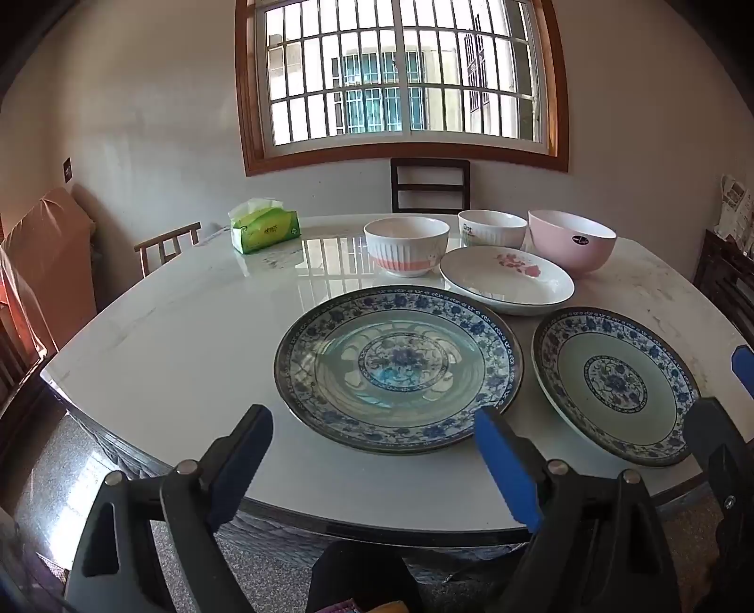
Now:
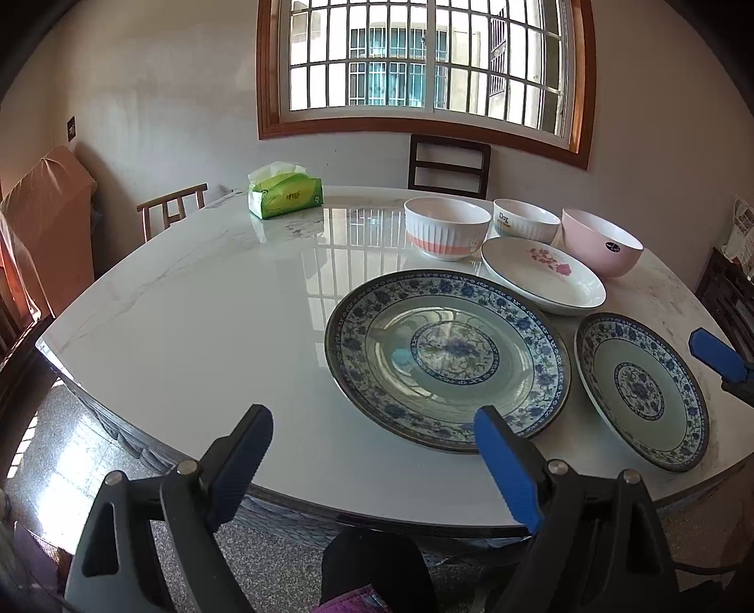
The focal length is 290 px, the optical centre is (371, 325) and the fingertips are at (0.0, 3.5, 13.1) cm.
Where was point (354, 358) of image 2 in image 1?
[302, 373]
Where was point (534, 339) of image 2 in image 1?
[487, 342]
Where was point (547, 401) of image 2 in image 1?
[493, 401]
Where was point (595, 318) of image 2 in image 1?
[561, 314]
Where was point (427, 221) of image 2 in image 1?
[387, 241]
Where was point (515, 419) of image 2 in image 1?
[455, 422]
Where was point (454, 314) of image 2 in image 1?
[407, 325]
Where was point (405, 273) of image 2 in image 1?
[360, 292]
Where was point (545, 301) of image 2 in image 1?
[504, 304]
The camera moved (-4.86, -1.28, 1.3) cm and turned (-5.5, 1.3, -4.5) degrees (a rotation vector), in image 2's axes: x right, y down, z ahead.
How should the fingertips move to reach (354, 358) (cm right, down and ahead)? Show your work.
In image 1: (302, 373)
Lens distortion: small
With the camera's turn undone = (302, 373) rotated by (5.5, -1.3, 4.5) degrees = (293, 339)
Shift in x = 293 - 354 = -61 px
Pixels from centre = 293 - 371 = -78 px
Depth = (focal length * move right - pixels from centre * move ahead) / shift = (290 * (-4.86) - (-78) * 1.3) / (-61) = (-1409.4 - (-101.4)) / (-61) = -1308 / (-61) = 21.4 cm
Right of the camera = (x - centre x) * depth / focal length = (354 - 371) * 21.4 / 290 = -1.3 cm
Down from the camera = (y - centre y) * depth / focal length = (358 - 325) * 21.4 / 290 = 2.4 cm
From the fingertips = (right, down, depth) - fingertips = (-1.3, 2.4, 21.4) - (0.0, 3.5, 13.1) = (-1.3, -1.1, 8.3) cm
Between the fingers? no
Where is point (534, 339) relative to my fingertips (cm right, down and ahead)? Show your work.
In image 1: (487, 342)
Lens distortion: too large to triangulate
Depth: about 22.6 cm
Right of the camera: about 14.3 cm
Down from the camera: about 1.2 cm
From the fingertips = (right, down, depth) - fingertips = (14.3, 1.2, 22.6) - (0.0, 3.5, 13.1) = (14.3, -2.3, 9.5) cm
Between the fingers? no
